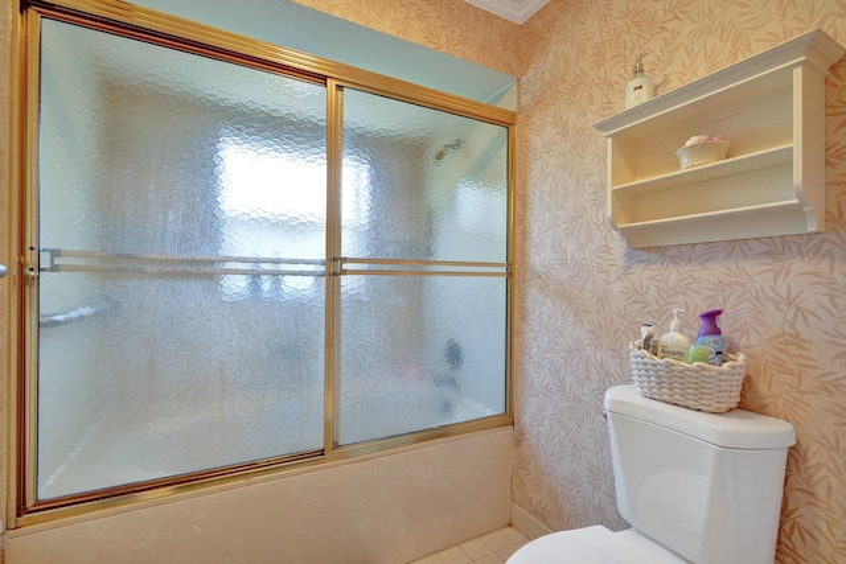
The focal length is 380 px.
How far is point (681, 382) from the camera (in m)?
0.949
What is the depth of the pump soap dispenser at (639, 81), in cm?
117.8
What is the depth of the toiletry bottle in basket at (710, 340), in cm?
98.9
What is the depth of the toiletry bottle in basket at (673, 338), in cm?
103.1
